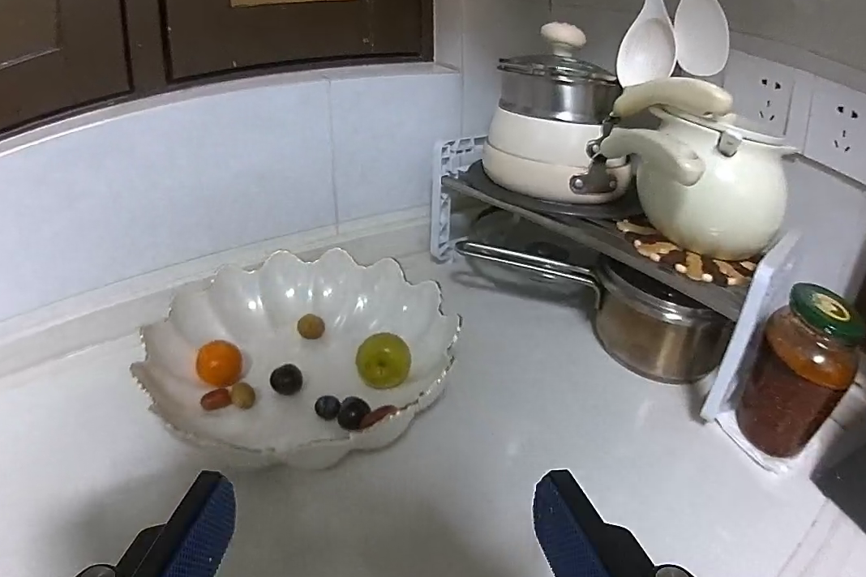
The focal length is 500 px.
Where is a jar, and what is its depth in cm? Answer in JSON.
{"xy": [807, 361], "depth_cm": 29.8}
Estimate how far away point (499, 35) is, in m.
0.570
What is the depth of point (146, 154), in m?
0.459
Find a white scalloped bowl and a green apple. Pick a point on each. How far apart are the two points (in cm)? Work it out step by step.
White scalloped bowl: at (253, 310), depth ~ 51.0 cm
Green apple: at (383, 361), depth ~ 42.1 cm
Offset in the image plane ~ 14.5 cm
Depth offset = 51.0 - 42.1 = 8.9 cm
Straight-line distance = sqrt(offset in the image plane**2 + depth offset**2) = sqrt(14.5**2 + 8.9**2) = 17.0 cm
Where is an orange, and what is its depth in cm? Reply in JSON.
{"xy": [216, 357], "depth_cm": 43.2}
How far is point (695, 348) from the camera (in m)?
0.418
